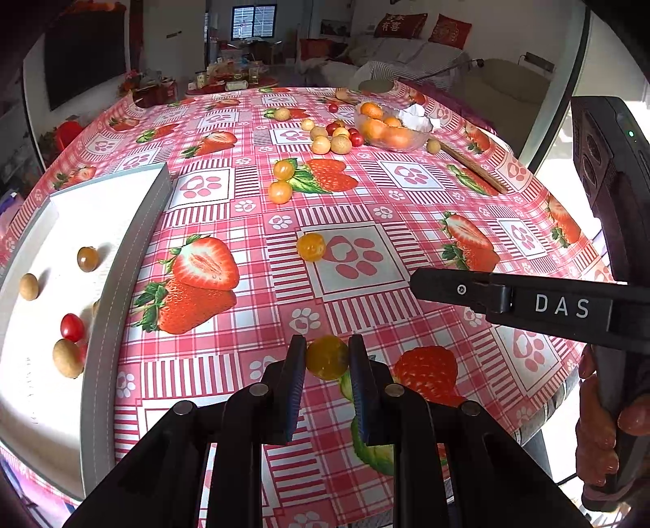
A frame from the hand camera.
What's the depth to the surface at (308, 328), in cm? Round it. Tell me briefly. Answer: The distance from the camera to the surface at (308, 328) is 15 cm.
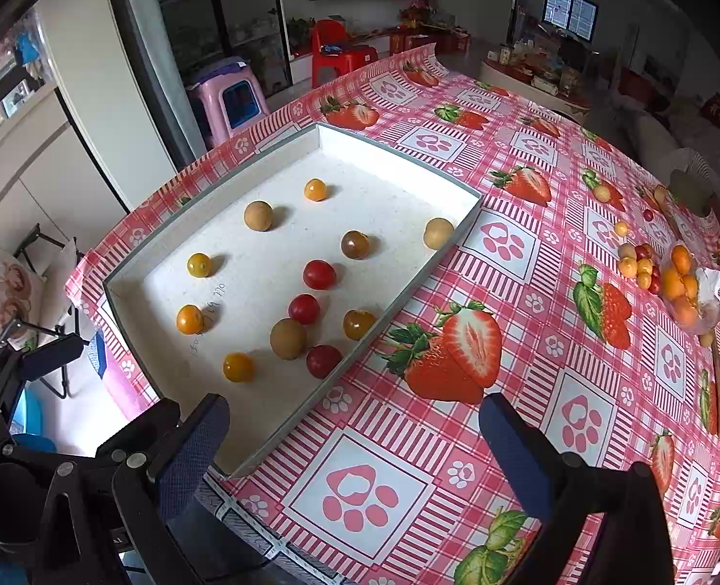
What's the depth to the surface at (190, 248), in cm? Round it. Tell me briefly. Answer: The distance from the camera to the surface at (190, 248) is 25 cm.
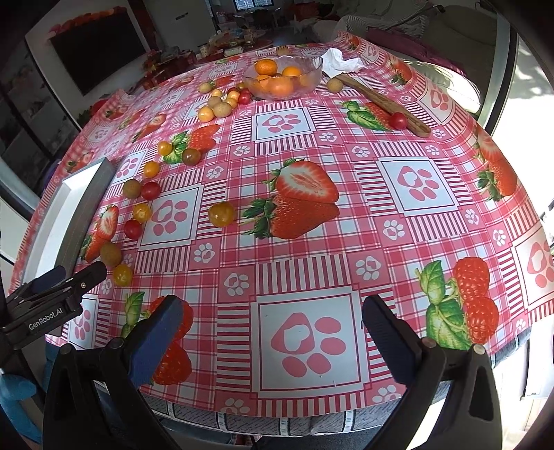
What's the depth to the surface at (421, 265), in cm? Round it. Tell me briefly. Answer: The distance from the camera to the surface at (421, 265) is 13 cm.
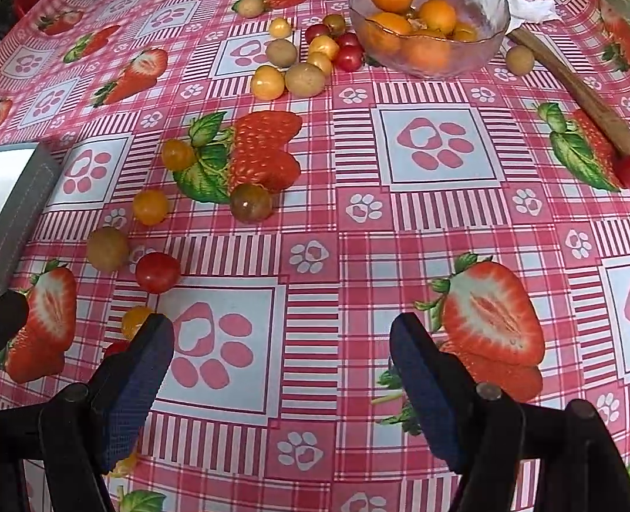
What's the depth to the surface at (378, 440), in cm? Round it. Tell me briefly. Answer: The distance from the camera to the surface at (378, 440) is 14 cm.
